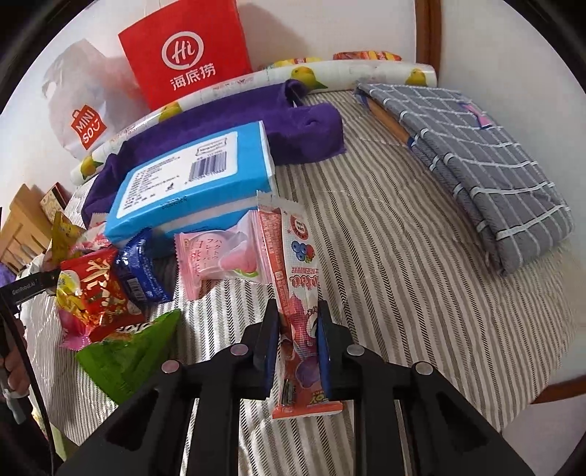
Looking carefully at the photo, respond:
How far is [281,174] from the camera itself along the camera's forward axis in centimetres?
22.3

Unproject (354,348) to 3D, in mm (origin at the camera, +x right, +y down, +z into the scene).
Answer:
(21, 37, 77)

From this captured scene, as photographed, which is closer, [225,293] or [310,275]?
[310,275]

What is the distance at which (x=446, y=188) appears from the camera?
0.610 ft

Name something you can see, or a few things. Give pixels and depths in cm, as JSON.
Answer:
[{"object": "blue tissue pack", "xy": [194, 183], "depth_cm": 14.2}, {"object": "pale pink sweet wrapper", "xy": [220, 264], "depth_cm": 14.4}, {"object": "long red candy stick packet", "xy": [297, 289], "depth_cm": 10.4}]

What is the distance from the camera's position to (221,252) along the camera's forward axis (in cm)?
15.0

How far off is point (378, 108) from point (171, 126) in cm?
35.1

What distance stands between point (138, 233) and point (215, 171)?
0.08 m

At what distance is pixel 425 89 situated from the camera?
27.3 centimetres

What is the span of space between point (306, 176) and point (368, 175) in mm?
62

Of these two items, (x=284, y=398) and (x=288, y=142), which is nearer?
(x=284, y=398)

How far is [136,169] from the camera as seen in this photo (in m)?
0.18

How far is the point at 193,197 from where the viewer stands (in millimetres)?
140

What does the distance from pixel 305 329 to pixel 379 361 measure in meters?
0.04

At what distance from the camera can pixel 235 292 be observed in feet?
0.51

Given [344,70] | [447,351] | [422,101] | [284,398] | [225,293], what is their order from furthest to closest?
[344,70] > [422,101] > [225,293] > [447,351] > [284,398]

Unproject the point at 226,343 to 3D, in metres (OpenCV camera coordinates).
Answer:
(-0.048, 0.063, 0.137)

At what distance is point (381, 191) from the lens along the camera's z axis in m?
0.20
